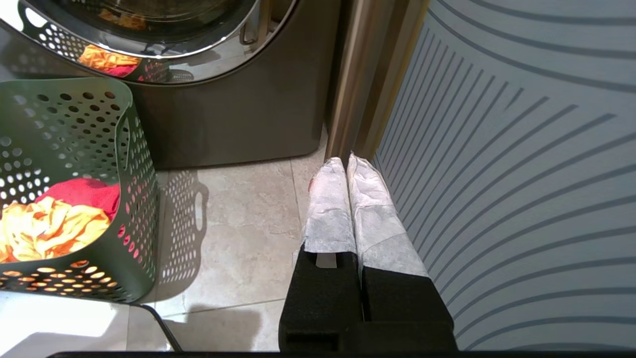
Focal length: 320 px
<question>Measure the straight-line distance from the point at (208, 71) to the point at (86, 134).
1) 188mm
2) 328mm</question>
<answer>2)</answer>
<question>Can you estimate how far the point at (415, 65) is from the point at (423, 151)?
1) 80mm
2) 43mm</question>
<answer>1)</answer>
<question>What's the camera depth reading for the point at (415, 65)?
1) 1225mm
2) 144mm
3) 601mm
4) 294mm</question>
<answer>4)</answer>
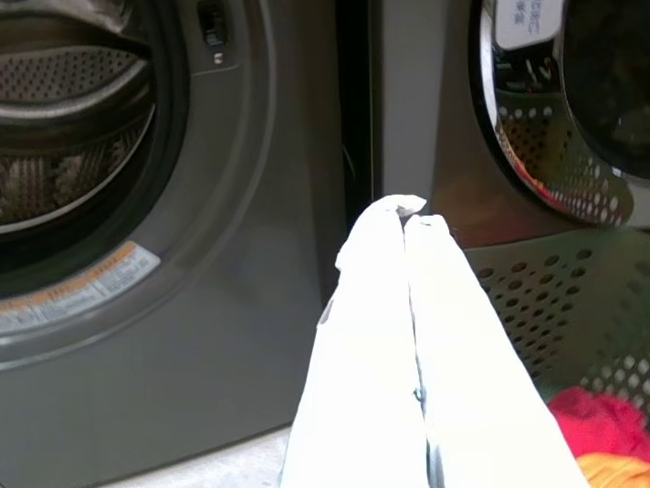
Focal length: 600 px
<question>Measure the straight-line distance from the point at (139, 84) to the point at (47, 356).
1) 270mm
2) 541mm
3) 1081mm
4) 2162mm</question>
<answer>2)</answer>
<question>Can you estimate how far the point at (641, 183) is from the point at (225, 217)?
1) 250mm
2) 431mm</question>
<answer>2)</answer>
<question>What's the camera depth reading for the point at (47, 356)?
1) 607mm
2) 3104mm
3) 1045mm
4) 1801mm</question>
<answer>1)</answer>
